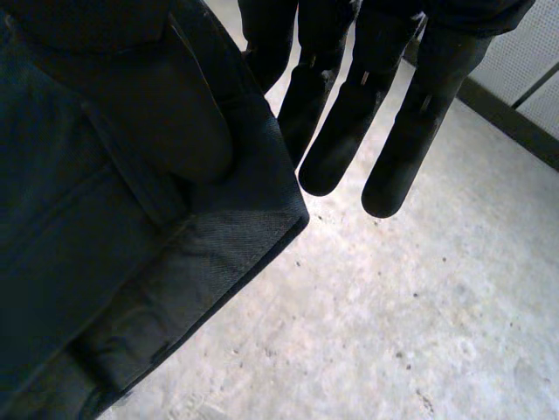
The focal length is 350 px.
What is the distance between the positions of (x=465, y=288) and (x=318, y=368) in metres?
0.384

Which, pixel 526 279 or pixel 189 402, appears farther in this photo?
pixel 526 279

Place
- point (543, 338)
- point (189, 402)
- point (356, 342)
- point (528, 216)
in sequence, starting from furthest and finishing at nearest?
point (528, 216) → point (543, 338) → point (356, 342) → point (189, 402)

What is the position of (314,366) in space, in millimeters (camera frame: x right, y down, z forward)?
(59, 245, 529)

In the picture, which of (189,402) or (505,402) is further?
(505,402)

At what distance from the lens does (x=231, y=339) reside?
0.514 m

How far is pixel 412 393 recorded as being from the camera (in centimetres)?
55.2

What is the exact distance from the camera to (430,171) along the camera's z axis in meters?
0.900

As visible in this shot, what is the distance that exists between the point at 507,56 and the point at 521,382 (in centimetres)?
99.1

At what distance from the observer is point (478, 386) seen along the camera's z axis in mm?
594

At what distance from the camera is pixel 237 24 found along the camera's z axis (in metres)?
1.016

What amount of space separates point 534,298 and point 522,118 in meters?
0.671

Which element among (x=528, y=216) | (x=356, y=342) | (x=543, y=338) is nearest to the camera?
(x=356, y=342)

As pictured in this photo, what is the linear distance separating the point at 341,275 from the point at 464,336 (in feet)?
0.857

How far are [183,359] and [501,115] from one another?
4.113 feet

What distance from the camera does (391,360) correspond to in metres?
0.572

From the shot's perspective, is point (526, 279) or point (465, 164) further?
point (465, 164)

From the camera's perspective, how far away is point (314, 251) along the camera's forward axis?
2.122 ft

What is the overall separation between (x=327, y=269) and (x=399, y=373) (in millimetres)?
205

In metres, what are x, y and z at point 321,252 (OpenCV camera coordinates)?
(0.086, 0.085, 0.651)

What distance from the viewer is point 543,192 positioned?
1.021m

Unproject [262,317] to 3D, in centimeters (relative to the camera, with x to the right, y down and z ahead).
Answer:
(-2.2, 17.5, 54.8)

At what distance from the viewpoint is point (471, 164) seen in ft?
3.215
